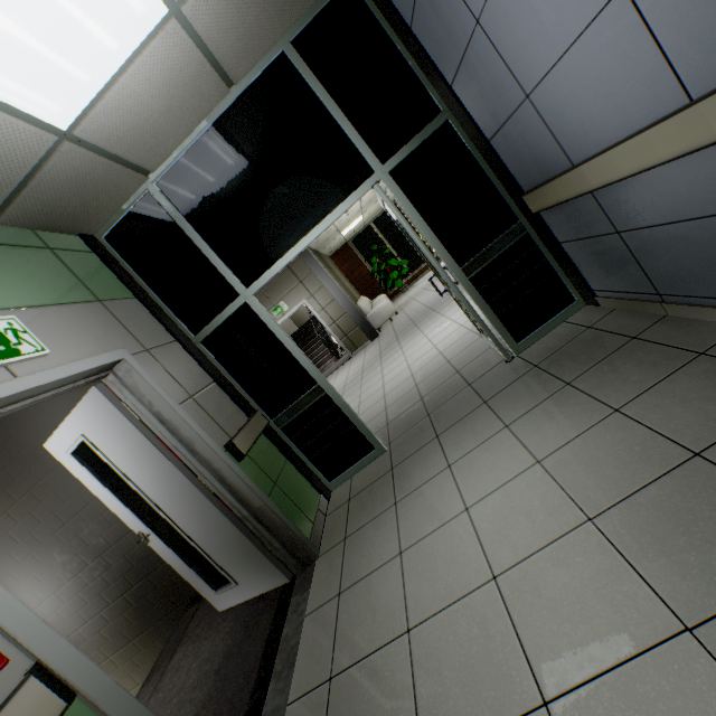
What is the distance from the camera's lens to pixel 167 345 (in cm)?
309

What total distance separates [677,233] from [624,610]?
177 centimetres

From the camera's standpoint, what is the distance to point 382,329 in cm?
1098

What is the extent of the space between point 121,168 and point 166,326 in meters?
1.27

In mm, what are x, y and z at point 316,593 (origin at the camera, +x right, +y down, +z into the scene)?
(-291, 1633, 2482)

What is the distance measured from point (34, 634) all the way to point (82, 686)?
0.25 m

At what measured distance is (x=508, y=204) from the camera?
10.00ft

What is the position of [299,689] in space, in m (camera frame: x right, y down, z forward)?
(-0.31, 1.76, 1.90)

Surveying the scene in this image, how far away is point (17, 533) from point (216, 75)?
4936 mm

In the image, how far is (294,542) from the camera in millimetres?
2811

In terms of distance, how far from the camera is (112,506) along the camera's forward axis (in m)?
3.01

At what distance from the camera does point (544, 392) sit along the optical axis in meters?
2.56

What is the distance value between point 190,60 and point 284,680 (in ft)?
12.8

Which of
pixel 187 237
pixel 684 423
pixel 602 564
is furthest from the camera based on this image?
pixel 187 237

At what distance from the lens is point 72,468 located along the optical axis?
2.94m

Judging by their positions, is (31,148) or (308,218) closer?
(31,148)

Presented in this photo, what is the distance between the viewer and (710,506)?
129 centimetres

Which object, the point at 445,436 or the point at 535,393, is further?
the point at 445,436

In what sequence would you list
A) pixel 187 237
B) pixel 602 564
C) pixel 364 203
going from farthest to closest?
pixel 364 203 → pixel 187 237 → pixel 602 564

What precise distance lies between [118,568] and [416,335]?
558cm

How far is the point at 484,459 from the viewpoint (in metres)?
2.40

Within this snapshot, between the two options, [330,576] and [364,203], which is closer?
[330,576]

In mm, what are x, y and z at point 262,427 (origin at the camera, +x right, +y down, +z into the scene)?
(-900, 658, 3369)
